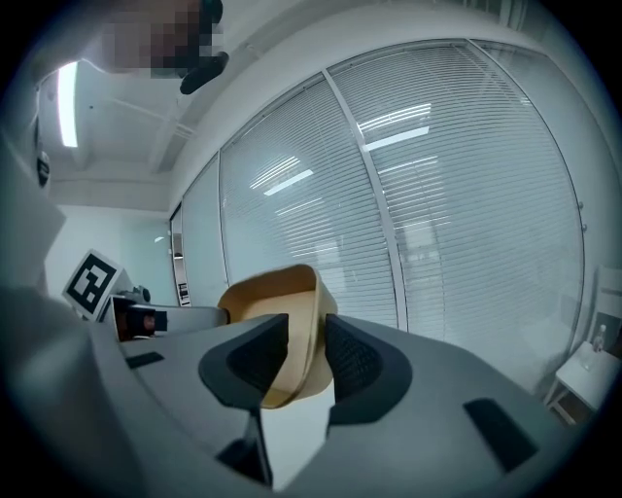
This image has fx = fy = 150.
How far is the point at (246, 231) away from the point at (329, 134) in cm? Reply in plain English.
The segment joining the point at (246, 231) and the point at (329, 134) has a length of 73.4 cm.
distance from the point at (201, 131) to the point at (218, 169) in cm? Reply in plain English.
The 3D distance between the point at (201, 131) and the point at (218, 169) comes to 111.2 cm.
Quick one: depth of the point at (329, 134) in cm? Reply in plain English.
From the viewpoint of this photo, the point at (329, 134) is 61.6 cm away.
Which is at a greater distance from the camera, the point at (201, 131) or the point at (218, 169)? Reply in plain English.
Between the point at (218, 169) and the point at (201, 131), the one that lies farther from the camera is the point at (201, 131).
